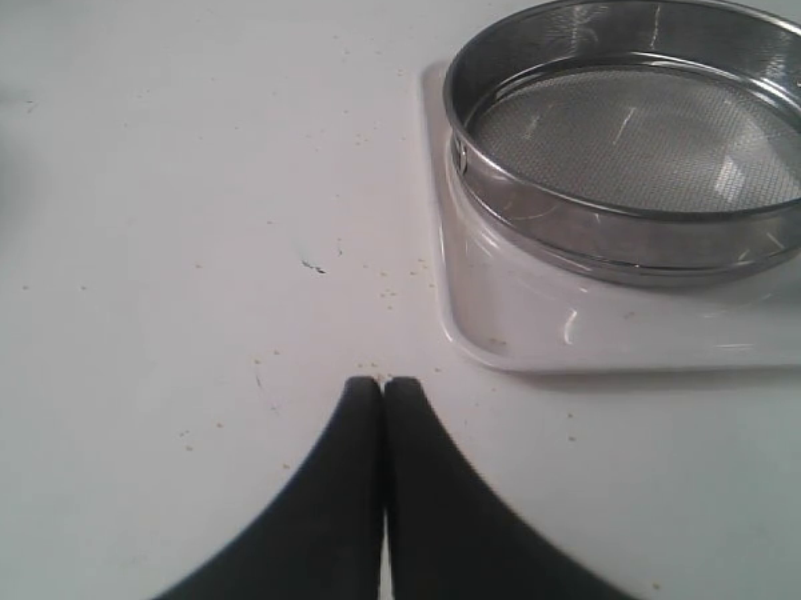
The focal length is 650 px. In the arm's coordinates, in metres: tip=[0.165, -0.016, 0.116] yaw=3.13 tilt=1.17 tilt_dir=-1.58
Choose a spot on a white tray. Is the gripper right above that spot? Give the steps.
White tray: at (521, 314)
Spot straight below the gripper: below the picture
Gap right in the picture ≈ 0.066 m
Gap up in the picture ≈ 0.132 m
Picture right, in the arm's axes = (cos(yaw), sin(yaw)) = (cos(3.13), sin(3.13)) = (-1.000, 0.012)
Picture up, in the arm's axes = (-sin(yaw), cos(yaw)) = (-0.012, -1.000)
Move = gap right * picture right + gap up * picture up = 0.066 * (-1.000, 0.012) + 0.132 * (-0.012, -1.000) = (-0.068, -0.131) m
New position = tip + move = (0.165, -0.016) + (-0.068, -0.131) = (0.097, -0.147) m
Length of the move = sqrt((-0.068)^2 + (-0.131)^2) = 0.148 m
Lined up (within 0.02 m)? 0.148 >= 0.02, so no
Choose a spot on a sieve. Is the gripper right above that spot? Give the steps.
Sieve: at (628, 123)
Spot straight below the gripper: below the picture
Gap right in the picture ≈ 0.150 m
Gap up in the picture ≈ 0.271 m
Picture right, in the arm's axes = (cos(yaw), sin(yaw)) = (cos(3.13), sin(3.13)) = (-1.000, 0.012)
Picture up, in the arm's axes = (-sin(yaw), cos(yaw)) = (-0.012, -1.000)
Move = gap right * picture right + gap up * picture up = 0.150 * (-1.000, 0.012) + 0.271 * (-0.012, -1.000) = (-0.153, -0.269) m
New position = tip + move = (0.165, -0.016) + (-0.153, -0.269) = (0.012, -0.285) m
Length of the move = sqrt((-0.153)^2 + (-0.269)^2) = 0.309 m
Lined up (within 0.02 m)? 0.309 >= 0.02, so no
